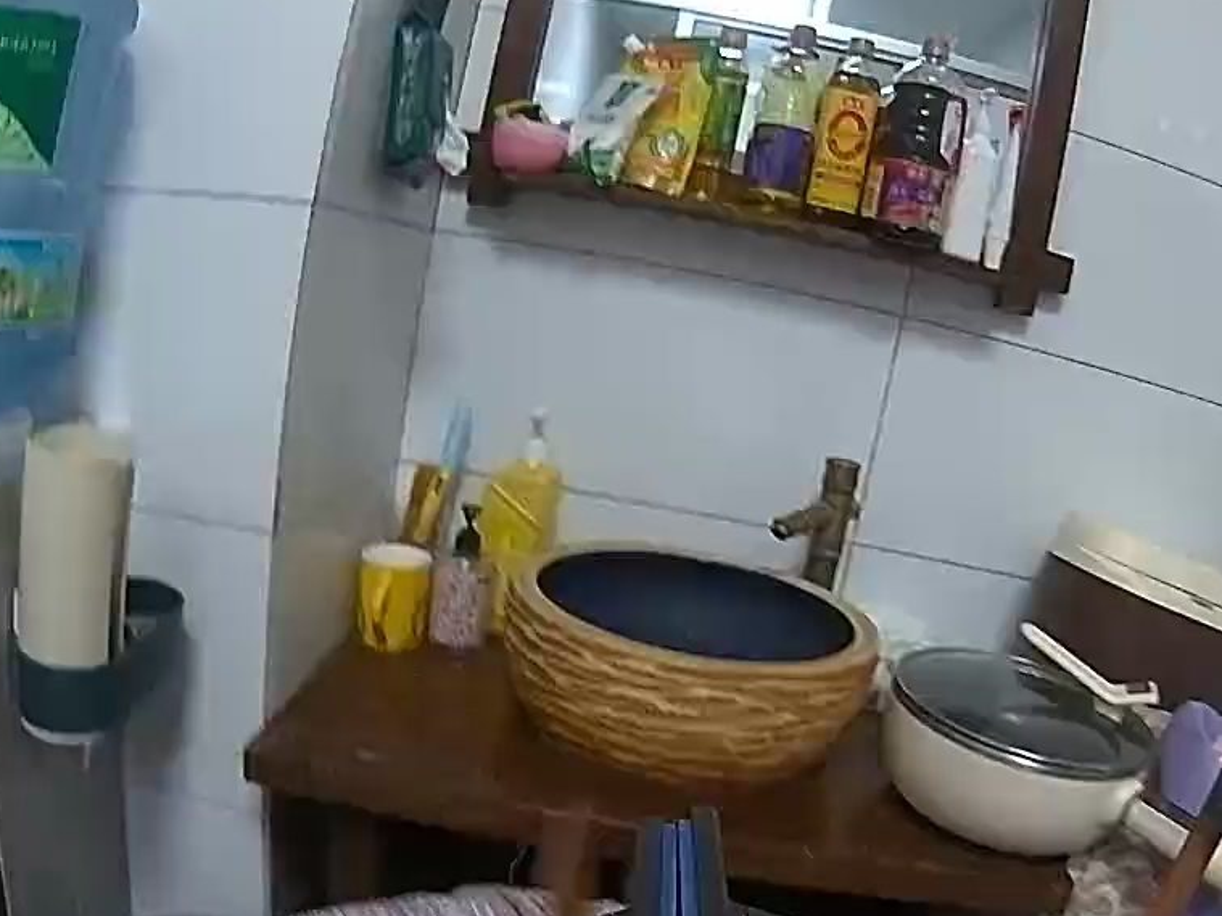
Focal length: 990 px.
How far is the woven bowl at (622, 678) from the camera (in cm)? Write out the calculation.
Physical size ≈ 34.1 cm
Edge pixels: (508, 632), (861, 704)
Size in the image = √((861 - 508)² + (704 - 632)²) = 360 px
Depth = focal length × physical size / size in the image = 990 × 34.1 / 360 = 93.8 cm
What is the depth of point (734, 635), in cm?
113.4
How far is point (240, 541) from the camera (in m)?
0.846
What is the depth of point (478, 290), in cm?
116.9
